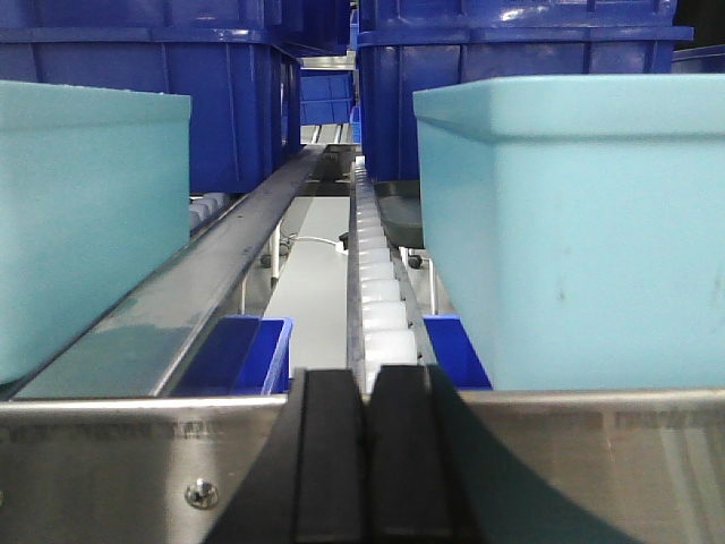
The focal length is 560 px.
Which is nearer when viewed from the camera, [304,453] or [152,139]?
[304,453]

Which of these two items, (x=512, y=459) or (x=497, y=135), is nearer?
(x=512, y=459)

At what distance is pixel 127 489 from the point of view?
17.8 centimetres

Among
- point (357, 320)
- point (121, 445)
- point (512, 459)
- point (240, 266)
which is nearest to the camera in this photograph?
point (512, 459)

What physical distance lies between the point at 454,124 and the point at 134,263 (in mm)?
204

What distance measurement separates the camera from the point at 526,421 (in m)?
0.186

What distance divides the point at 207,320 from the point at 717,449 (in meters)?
0.219

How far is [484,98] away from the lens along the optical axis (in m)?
0.189

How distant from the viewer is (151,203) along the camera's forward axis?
0.347m

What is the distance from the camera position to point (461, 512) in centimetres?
7.2

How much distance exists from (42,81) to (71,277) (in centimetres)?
43.3

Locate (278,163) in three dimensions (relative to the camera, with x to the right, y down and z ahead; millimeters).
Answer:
(-106, -113, 708)

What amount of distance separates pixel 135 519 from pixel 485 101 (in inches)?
6.85

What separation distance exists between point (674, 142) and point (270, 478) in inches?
6.41

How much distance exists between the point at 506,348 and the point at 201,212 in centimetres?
41.2

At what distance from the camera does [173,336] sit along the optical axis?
0.257 meters

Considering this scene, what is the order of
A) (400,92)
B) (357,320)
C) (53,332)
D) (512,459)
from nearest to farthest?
(512,459), (53,332), (357,320), (400,92)

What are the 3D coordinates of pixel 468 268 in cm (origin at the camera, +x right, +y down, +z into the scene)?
(4.7, 0.7, 25.0)

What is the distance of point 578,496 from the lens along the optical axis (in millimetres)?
185

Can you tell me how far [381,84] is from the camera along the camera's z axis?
0.608m

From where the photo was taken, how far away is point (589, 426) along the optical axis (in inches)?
7.41

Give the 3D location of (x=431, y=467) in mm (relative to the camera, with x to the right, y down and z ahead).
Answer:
(10, 32, 84)

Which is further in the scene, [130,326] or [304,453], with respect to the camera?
[130,326]
